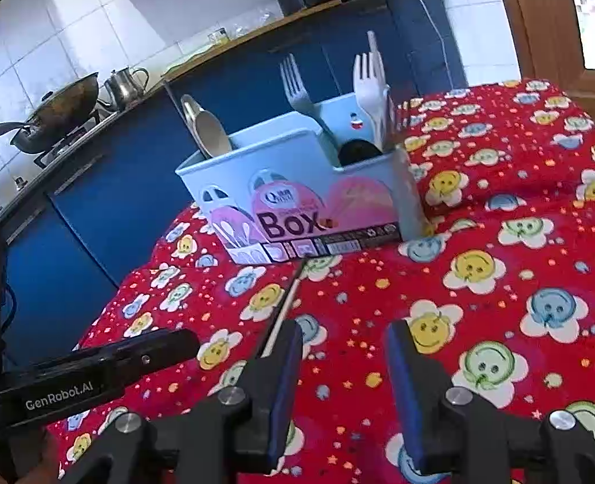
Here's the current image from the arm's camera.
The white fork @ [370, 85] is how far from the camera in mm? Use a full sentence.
Looking through the camera, the white fork @ [370, 85] is about 249mm away.
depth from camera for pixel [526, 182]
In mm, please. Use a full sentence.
The distance from the camera to pixel [526, 182] is 246mm.
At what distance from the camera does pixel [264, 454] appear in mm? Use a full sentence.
From the lens, pixel [264, 454] is about 67mm away.
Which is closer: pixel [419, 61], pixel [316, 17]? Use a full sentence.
From the camera's viewpoint, the closer of pixel [419, 61] and pixel [316, 17] is pixel [316, 17].
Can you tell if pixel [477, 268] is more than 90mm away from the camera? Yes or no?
yes
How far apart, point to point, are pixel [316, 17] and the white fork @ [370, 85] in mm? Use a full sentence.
The vector from pixel [316, 17] to the white fork @ [370, 85] has a length of 865mm.
